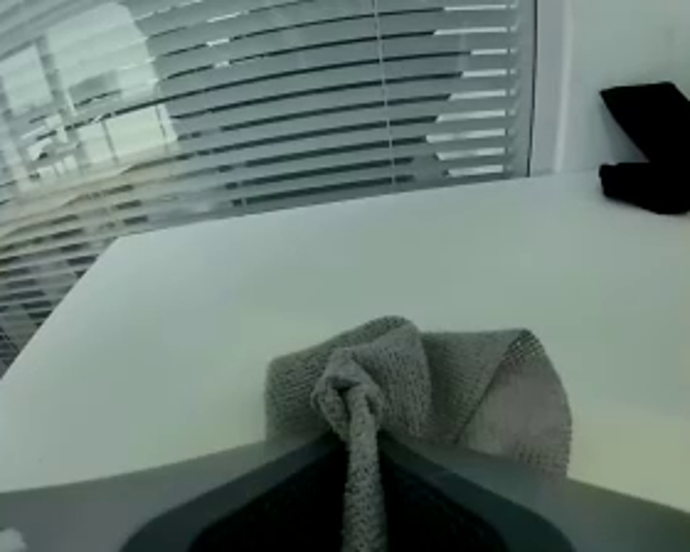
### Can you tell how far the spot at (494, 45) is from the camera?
334 millimeters

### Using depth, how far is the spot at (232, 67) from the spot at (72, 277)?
417 millimeters

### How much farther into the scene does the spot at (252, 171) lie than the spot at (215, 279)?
104 millimeters

